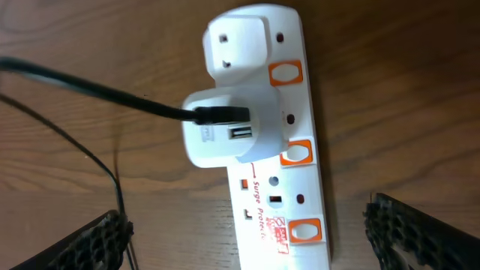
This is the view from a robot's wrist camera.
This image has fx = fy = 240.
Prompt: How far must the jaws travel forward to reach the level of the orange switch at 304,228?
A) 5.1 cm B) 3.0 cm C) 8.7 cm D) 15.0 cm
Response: A)

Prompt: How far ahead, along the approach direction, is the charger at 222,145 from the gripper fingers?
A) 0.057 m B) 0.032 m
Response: A)

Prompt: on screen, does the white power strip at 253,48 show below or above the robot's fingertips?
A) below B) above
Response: B)

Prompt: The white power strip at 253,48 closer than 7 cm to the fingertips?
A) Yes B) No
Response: B)

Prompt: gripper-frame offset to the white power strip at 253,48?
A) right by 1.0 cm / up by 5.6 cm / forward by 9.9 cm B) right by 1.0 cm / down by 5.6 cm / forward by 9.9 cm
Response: A)

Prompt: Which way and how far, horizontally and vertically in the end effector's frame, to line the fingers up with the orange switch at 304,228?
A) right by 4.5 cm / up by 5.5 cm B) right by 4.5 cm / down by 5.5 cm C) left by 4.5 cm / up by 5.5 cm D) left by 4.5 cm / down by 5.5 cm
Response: B)

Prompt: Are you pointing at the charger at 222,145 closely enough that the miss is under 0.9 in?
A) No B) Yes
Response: B)

